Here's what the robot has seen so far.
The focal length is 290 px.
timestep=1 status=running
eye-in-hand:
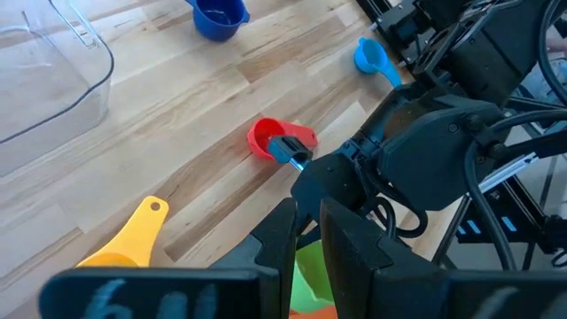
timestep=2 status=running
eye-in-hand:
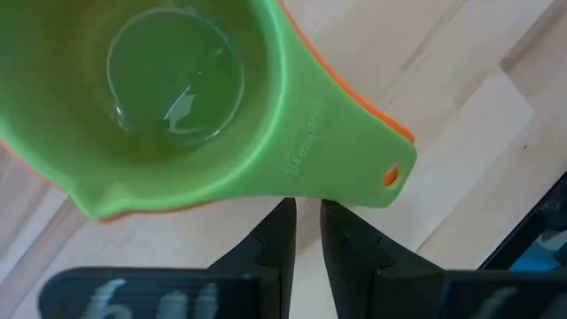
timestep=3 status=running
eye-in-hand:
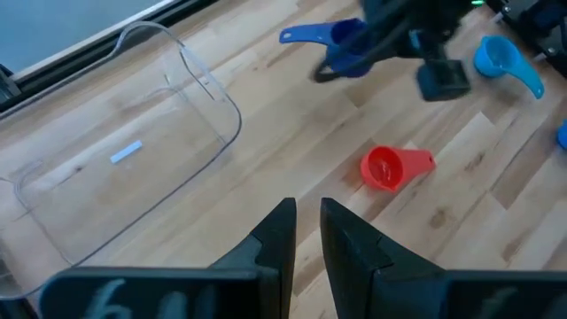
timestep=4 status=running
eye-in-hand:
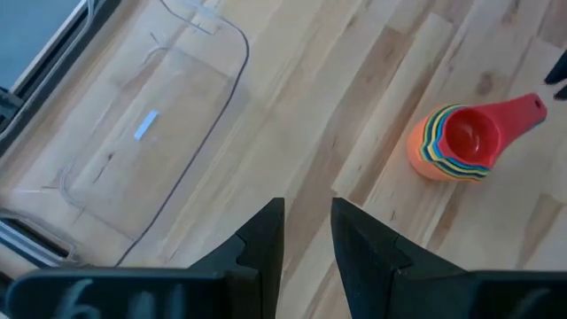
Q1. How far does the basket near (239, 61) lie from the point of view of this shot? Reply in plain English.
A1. Somewhere near 371 millimeters.

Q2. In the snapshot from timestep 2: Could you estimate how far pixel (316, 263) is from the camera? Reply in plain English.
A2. 169 millimeters from the camera.

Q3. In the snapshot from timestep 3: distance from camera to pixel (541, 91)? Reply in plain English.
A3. About 485 millimeters.

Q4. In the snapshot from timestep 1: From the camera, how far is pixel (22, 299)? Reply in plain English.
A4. It's 274 millimeters away.

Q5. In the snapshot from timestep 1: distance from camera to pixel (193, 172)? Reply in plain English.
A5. Somewhere near 381 millimeters.

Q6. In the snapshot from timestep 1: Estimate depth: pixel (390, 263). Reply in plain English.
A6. The depth is 61 millimeters.

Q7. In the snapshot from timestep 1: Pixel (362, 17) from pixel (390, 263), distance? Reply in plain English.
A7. It's about 700 millimeters.

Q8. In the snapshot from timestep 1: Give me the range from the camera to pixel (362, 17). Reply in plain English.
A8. Approximately 647 millimeters.

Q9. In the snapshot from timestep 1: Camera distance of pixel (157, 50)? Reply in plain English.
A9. Looks like 405 millimeters.

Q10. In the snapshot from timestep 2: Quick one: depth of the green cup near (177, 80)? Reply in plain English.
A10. Maybe 123 millimeters.

